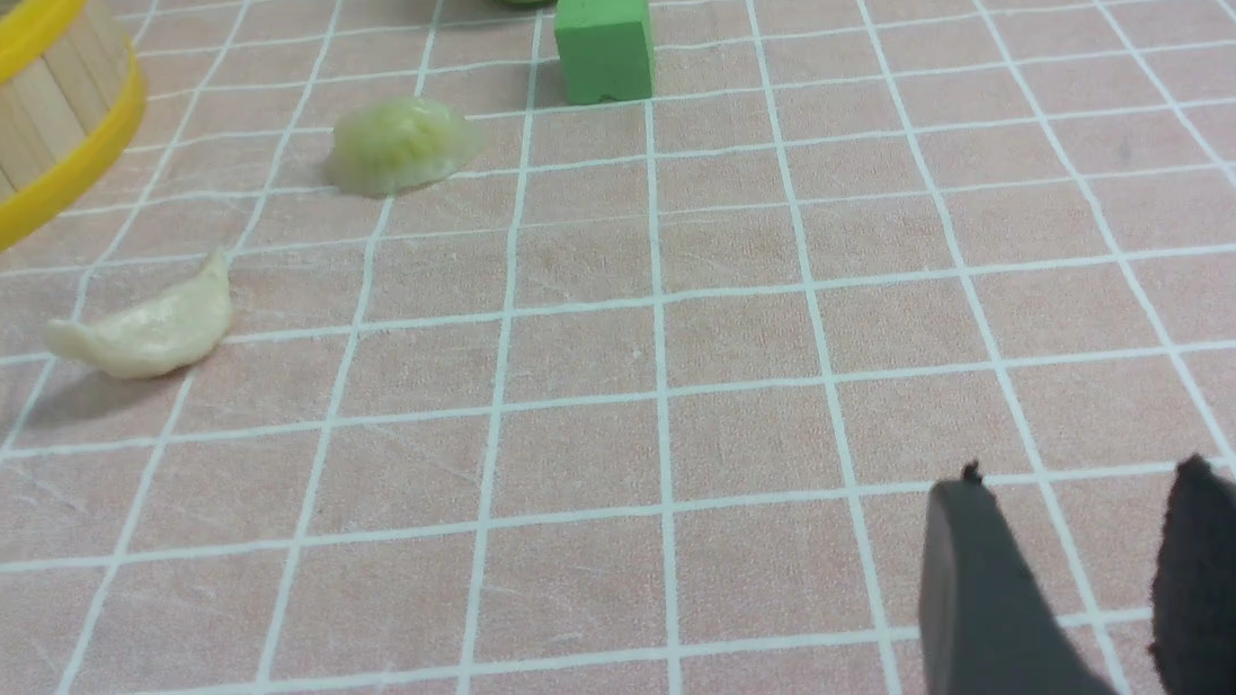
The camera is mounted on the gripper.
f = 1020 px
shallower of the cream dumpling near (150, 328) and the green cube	The cream dumpling
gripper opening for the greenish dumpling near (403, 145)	3.3 centimeters
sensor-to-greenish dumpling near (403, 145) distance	37.2 centimeters
